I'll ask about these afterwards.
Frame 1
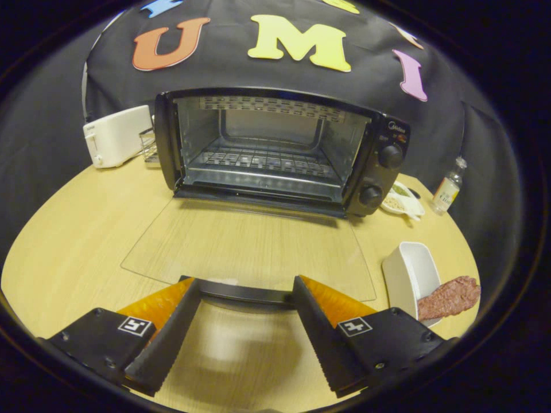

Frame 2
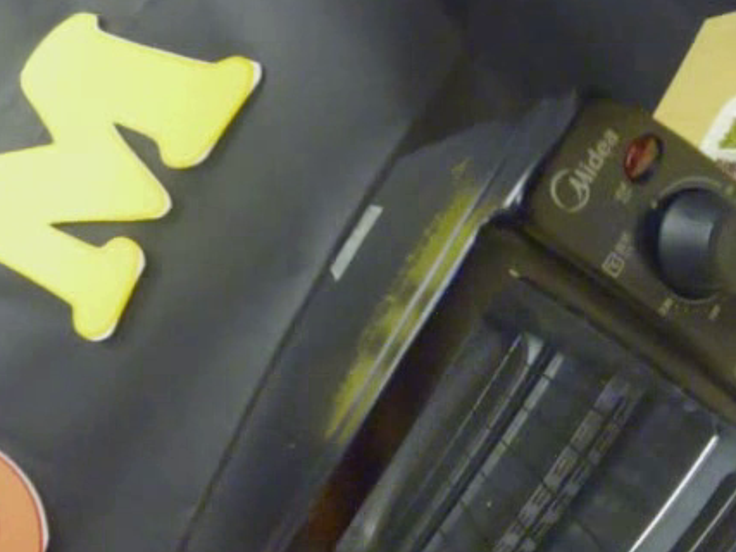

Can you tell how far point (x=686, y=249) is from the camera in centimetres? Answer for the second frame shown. 13.6
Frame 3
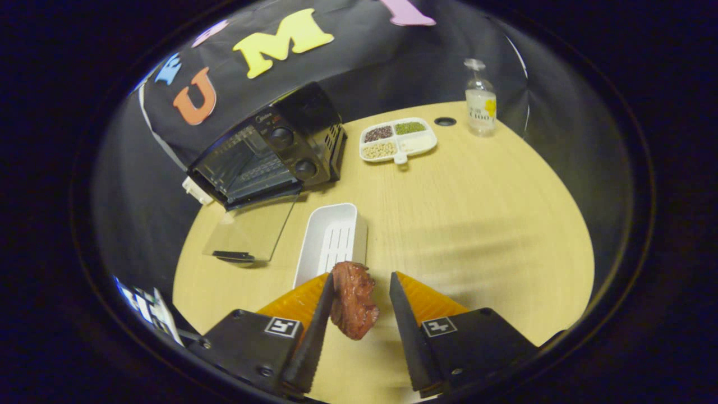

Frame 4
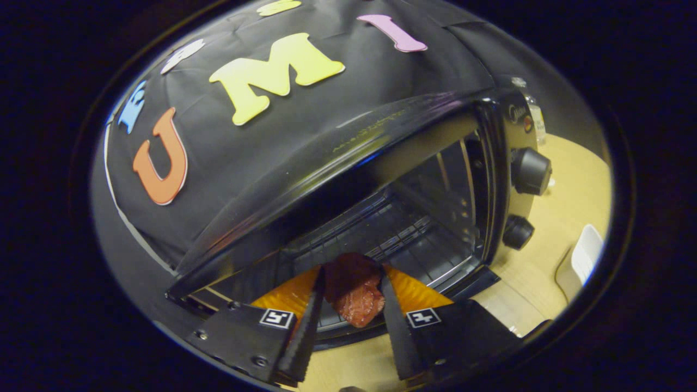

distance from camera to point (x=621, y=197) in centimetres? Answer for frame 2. 13.9
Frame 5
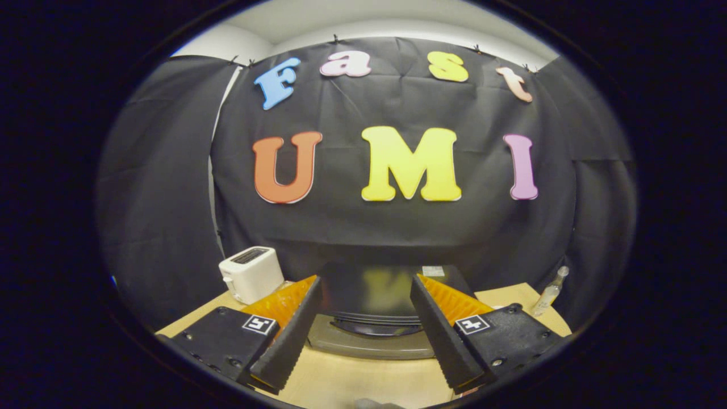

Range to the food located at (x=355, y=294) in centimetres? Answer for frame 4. 10.9
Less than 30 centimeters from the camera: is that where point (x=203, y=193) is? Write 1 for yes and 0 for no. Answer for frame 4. 0
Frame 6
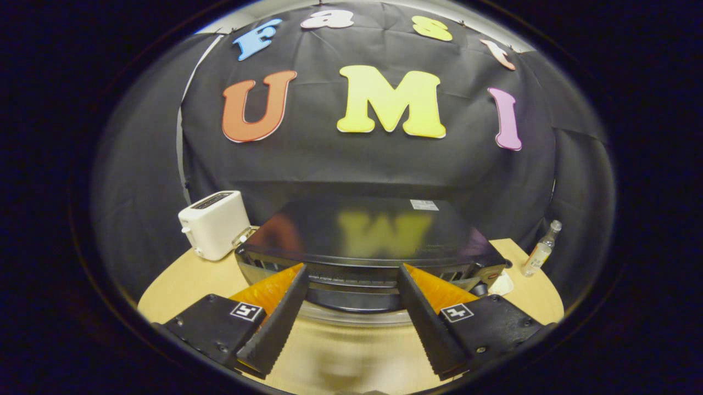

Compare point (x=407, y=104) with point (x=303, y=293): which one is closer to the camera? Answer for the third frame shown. point (x=303, y=293)
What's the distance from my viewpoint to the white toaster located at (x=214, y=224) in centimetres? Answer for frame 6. 34.0
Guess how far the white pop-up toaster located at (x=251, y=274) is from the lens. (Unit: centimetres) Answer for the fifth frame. 41.8
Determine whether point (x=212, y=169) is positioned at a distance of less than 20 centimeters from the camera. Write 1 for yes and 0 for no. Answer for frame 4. 0
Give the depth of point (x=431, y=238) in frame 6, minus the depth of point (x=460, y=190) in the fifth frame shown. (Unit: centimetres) -36.7
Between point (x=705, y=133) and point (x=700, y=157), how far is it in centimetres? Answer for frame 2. 33.7
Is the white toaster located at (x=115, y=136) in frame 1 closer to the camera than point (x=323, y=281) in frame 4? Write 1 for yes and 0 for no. 0
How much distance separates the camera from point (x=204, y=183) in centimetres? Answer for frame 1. 28.7
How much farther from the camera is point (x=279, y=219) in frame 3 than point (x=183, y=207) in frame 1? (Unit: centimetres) 5.9
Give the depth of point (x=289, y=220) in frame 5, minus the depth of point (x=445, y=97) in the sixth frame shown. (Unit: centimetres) 18.9
